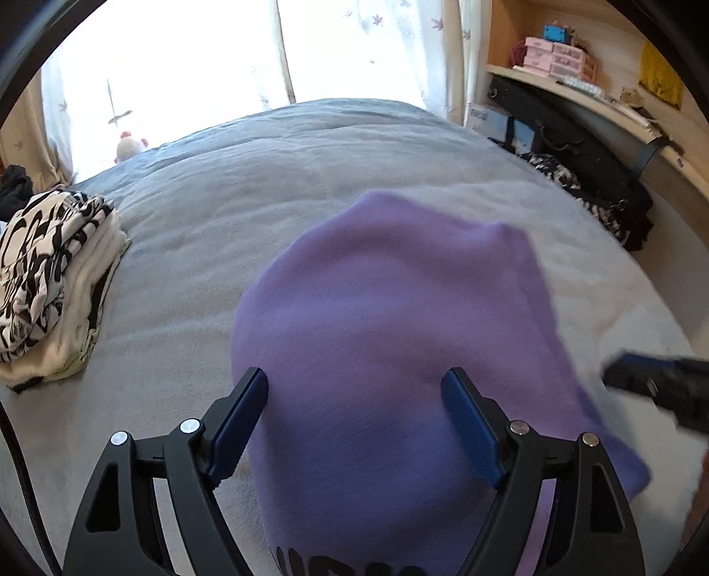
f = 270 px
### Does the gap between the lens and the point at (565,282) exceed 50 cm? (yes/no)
No

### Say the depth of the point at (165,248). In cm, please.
30.3

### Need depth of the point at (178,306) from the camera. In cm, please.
23.7

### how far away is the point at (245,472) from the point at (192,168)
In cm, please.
57.0

